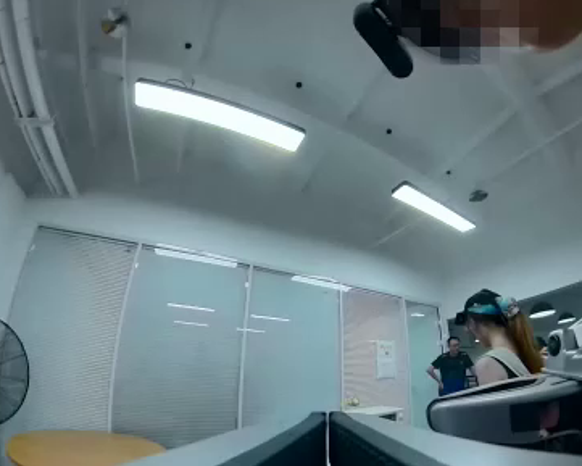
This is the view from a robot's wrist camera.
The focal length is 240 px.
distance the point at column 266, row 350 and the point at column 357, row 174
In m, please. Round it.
Approximately 2.3 meters
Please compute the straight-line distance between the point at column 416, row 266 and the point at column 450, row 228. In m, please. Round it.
Approximately 0.9 meters
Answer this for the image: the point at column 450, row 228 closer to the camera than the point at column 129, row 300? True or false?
False
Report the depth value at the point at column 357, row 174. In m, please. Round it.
Approximately 3.1 meters
